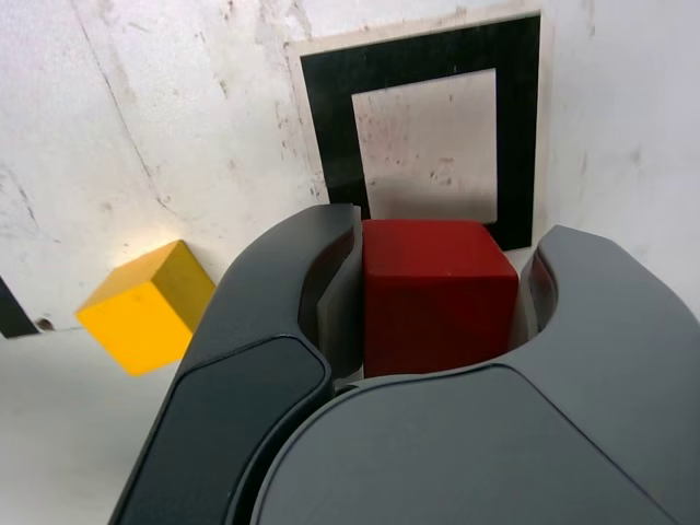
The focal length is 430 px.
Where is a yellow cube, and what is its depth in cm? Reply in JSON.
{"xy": [144, 312], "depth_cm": 18.3}
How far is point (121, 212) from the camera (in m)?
0.202
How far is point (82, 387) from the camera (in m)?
0.253
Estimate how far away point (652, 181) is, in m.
0.204
